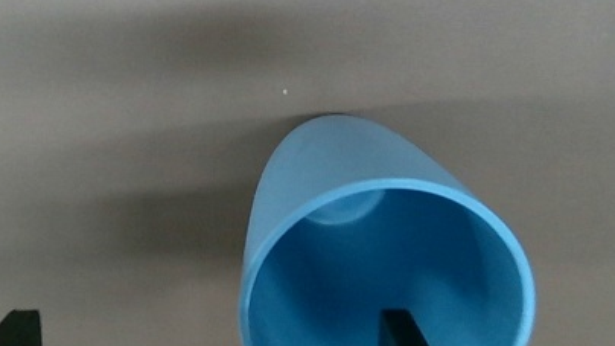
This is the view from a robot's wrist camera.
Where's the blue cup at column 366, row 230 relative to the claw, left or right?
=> Right!
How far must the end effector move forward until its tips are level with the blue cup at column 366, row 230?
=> Estimated 9.3 centimetres.
